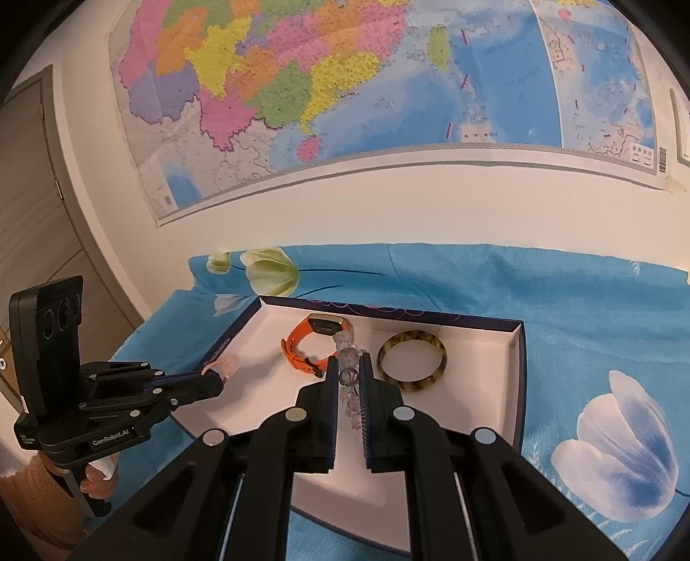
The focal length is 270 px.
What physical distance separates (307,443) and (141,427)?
0.12 metres

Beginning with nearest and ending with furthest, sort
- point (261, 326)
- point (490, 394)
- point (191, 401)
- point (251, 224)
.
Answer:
point (191, 401), point (490, 394), point (261, 326), point (251, 224)

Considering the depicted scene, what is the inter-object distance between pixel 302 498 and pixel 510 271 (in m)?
0.28

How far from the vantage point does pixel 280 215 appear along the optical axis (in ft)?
1.19

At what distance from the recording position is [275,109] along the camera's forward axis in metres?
0.25

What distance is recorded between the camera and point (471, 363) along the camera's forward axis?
20.3 cm

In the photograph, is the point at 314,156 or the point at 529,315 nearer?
the point at 529,315

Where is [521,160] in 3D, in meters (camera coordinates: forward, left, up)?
(0.188, -0.169, 0.133)

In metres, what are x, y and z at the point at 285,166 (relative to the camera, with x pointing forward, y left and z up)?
(0.303, 0.078, 0.170)

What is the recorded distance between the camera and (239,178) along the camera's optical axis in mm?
345

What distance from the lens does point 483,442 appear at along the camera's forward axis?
62 mm

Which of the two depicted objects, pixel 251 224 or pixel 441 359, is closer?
pixel 441 359

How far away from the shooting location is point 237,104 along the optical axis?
0.856 ft

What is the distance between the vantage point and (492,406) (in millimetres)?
169

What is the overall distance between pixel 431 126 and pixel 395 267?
0.16 metres

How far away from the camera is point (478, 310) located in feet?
0.90

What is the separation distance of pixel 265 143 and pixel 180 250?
1.349 ft
